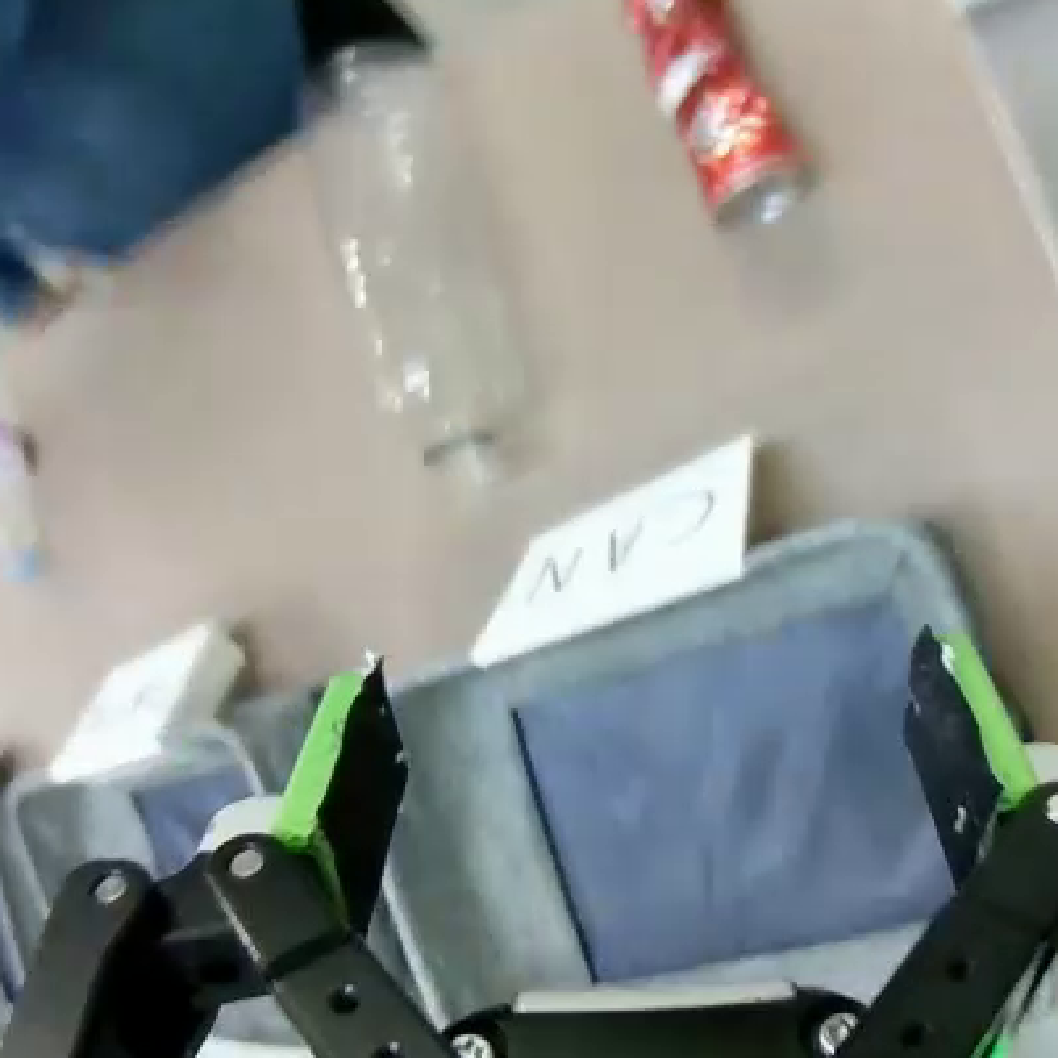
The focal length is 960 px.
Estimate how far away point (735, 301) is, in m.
0.472
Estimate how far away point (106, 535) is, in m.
0.654
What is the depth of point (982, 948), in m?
0.076
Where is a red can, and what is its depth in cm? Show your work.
Location: (711, 90)
Edge pixels: (664, 113), (753, 71)
Size in pixels = √((753 - 664)² + (113 - 71)²) = 98 px
True size ≈ 4.8 cm
Depth = focal length × true size / size in pixels = 960 × 4.8 / 98 = 47.0 cm
